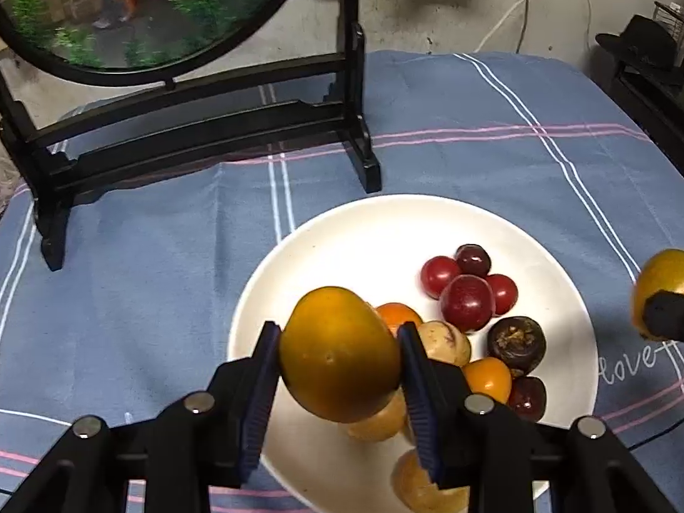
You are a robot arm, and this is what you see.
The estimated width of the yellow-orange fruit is 3.7 cm.
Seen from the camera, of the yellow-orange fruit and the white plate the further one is the white plate.
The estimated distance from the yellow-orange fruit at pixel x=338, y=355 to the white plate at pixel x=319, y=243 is 20.2 cm.
